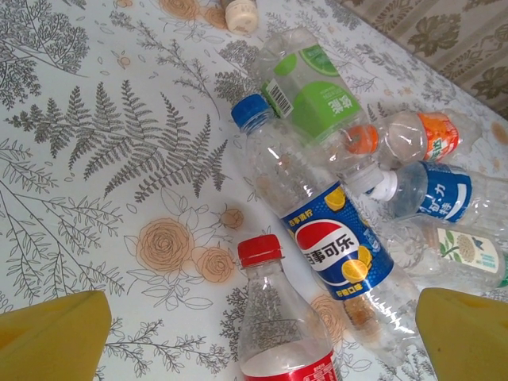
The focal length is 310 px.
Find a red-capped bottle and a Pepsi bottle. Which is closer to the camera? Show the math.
Red-capped bottle: pixel (284, 343), depth ≈ 18.4 cm
Pepsi bottle: pixel (375, 293), depth ≈ 22.0 cm
Depths: 18.4 < 22.0
Answer: red-capped bottle
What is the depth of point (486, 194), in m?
0.30
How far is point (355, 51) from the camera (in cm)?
39.5
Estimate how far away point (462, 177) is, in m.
0.29
